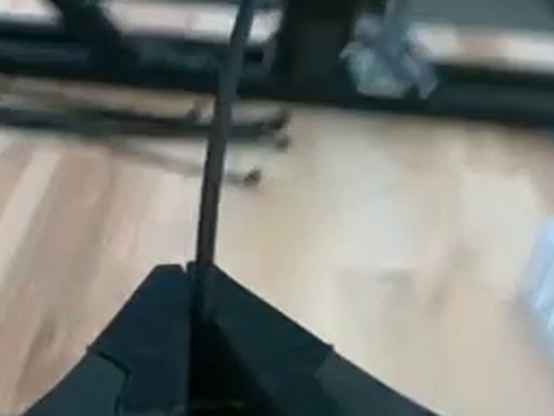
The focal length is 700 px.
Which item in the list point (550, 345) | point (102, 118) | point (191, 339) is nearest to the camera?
point (191, 339)

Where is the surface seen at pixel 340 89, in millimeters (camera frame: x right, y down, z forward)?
(42, -84, 514)

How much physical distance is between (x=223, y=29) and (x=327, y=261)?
29.5cm

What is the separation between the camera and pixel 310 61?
0.502 metres

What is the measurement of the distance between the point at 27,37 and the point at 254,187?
0.234 meters

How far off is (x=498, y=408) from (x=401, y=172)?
6.98 inches

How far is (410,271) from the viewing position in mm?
389

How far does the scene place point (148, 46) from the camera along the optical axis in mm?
510

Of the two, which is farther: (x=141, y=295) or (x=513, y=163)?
(x=513, y=163)

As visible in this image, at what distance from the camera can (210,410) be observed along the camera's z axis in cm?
8.8

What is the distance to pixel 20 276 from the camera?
33.6 centimetres

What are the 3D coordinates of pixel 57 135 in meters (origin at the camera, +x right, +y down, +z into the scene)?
(-0.144, -0.047, 0.443)

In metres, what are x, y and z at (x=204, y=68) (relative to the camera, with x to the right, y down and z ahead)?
(-0.053, -0.100, 0.501)

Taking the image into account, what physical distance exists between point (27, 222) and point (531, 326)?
25.8 cm

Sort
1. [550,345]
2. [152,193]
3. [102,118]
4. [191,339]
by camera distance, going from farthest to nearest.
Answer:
[102,118] > [152,193] > [550,345] > [191,339]

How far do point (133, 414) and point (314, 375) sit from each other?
0.065ft

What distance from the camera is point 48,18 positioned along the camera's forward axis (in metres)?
0.555

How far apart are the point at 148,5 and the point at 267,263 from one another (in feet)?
1.184

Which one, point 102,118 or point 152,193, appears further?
point 102,118

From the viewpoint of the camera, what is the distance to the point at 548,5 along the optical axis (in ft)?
9.833

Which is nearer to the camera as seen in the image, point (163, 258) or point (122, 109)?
point (163, 258)

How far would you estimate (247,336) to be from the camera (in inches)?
3.18

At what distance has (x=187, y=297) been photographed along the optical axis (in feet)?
0.300
